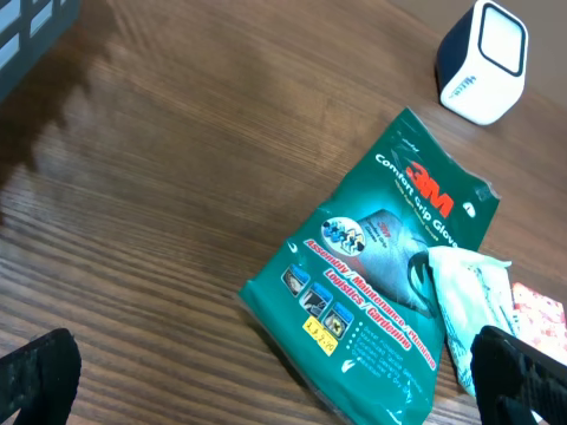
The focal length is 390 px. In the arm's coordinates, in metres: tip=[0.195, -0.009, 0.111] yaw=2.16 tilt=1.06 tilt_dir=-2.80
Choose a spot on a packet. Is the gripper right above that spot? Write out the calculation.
Packet: pixel (340, 295)
Spot straight below the gripper: (169, 399)
Offset right in the image ~ 0.087 m
Offset up in the image ~ 0.058 m
Image right, in the arm's axes = (cos(yaw), sin(yaw)) = (cos(2.16), sin(2.16)) = (-0.556, 0.831)
Image up, in the arm's axes = (-sin(yaw), cos(yaw)) = (-0.831, -0.556)
Move = offset right * image right + offset up * image up = 0.087 * (-0.556, 0.831) + 0.058 * (-0.831, -0.556) = (-0.097, 0.040) m
Goal = tip + move = (0.195, -0.009) + (-0.097, 0.040) = (0.098, 0.031) m
Distance to move = sqrt((-0.097)**2 + 0.040**2) = 0.105 m
Lined up (within 0.02 m)? 0.105 >= 0.02, so no
